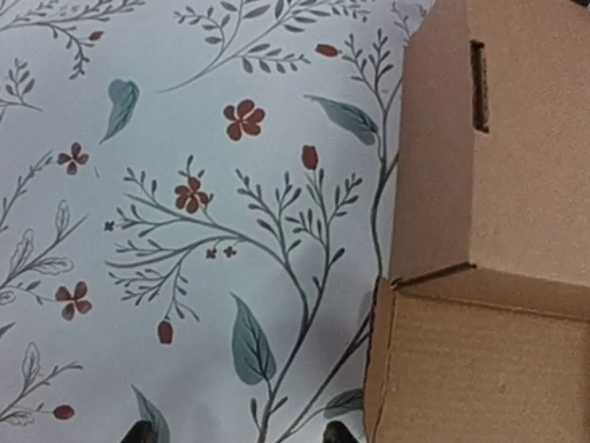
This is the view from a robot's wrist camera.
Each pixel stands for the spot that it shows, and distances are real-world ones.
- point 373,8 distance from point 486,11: 77 millimetres
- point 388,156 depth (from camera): 176 millimetres
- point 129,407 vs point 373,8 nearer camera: point 129,407
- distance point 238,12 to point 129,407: 164 millimetres
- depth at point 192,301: 155 millimetres
